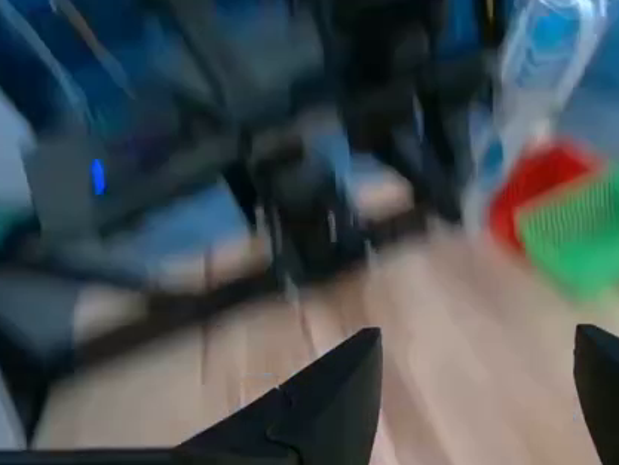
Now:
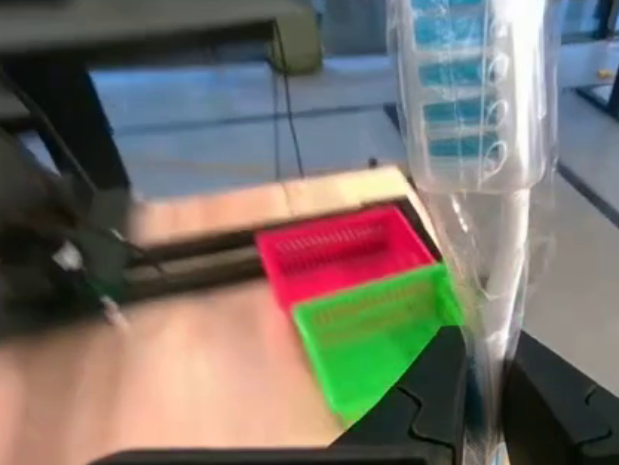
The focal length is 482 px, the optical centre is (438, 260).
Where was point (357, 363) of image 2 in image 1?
[568, 257]
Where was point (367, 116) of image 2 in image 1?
hidden
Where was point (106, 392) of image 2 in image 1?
[391, 308]
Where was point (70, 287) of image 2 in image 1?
[340, 245]
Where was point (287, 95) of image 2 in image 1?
hidden
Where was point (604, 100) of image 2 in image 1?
out of view
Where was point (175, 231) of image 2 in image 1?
[385, 200]
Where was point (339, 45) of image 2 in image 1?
hidden
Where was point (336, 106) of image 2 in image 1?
hidden
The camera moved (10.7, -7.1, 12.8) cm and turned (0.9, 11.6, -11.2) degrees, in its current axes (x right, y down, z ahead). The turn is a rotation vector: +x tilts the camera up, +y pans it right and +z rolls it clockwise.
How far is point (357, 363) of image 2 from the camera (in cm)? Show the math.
Match in image 1: (568, 257)
Lens distortion: small
Corrected for the turn = (568, 257) rotated by (-0.9, -11.6, 11.2) degrees = (466, 280)
Disparity in x = 466 - 357 = 109 px
Pixels from centre = 466 - 438 = 28 px
Depth = (focal length · move right - pixels from centre · move ahead) / disparity = (482 · 10.7 - 28 · 12.8) / 109 = (5157.4 - 358.4) / 109 = 4799 / 109 = 44.0 cm
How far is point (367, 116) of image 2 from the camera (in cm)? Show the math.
Match in image 1: hidden, so can't triangulate
Estimated depth ≈ 279.5 cm
